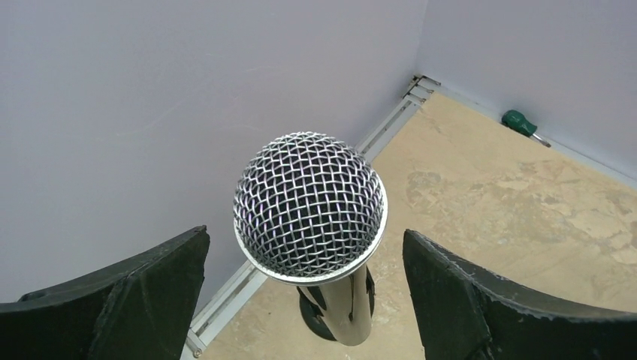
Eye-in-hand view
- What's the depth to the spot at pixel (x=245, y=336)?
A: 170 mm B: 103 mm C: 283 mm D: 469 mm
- D
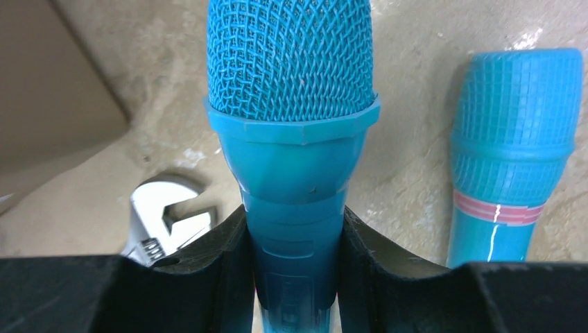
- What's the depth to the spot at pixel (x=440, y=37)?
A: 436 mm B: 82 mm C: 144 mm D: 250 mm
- C
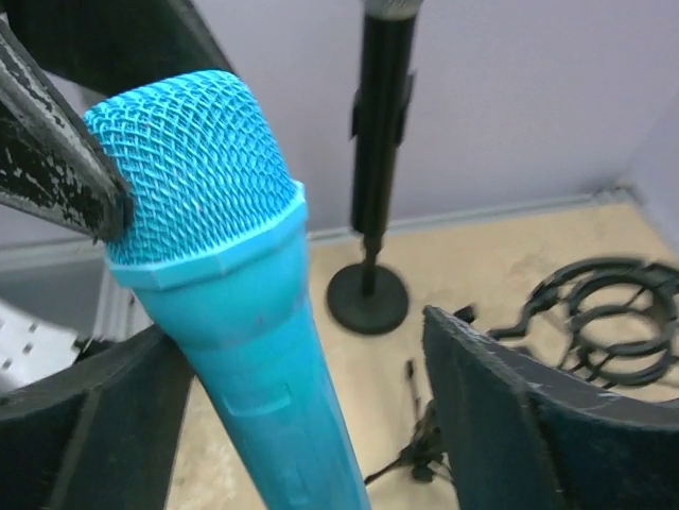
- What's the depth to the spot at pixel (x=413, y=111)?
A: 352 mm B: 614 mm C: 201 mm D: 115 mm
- B
